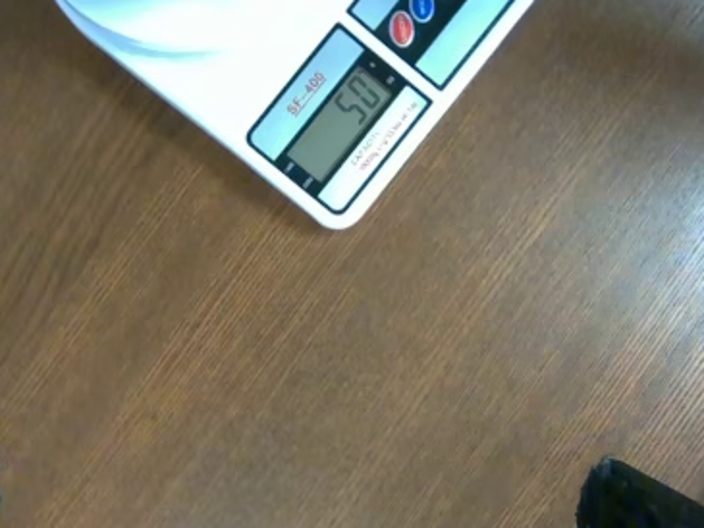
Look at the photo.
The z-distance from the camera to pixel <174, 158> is 0.296 m.
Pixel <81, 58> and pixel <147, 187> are 0.073 m apart.
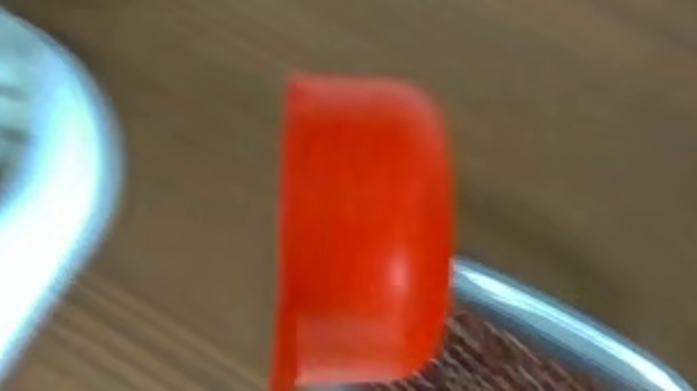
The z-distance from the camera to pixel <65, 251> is 0.325 m.
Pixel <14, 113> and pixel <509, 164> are 0.254 m apart.
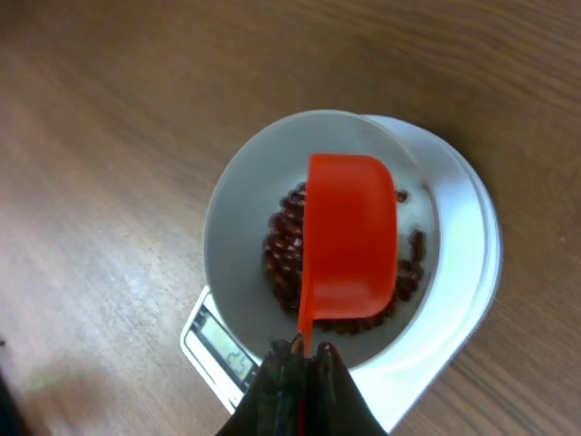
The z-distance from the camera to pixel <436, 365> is 0.201 m.
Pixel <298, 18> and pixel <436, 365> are 0.268 m apart.
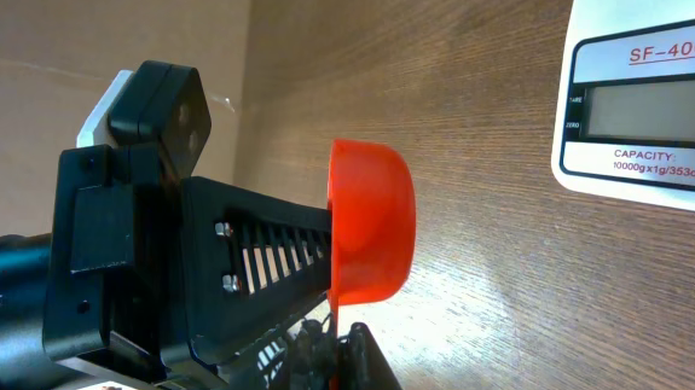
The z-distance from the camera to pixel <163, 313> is 0.121 m.
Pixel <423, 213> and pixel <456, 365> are 0.102 m apart.
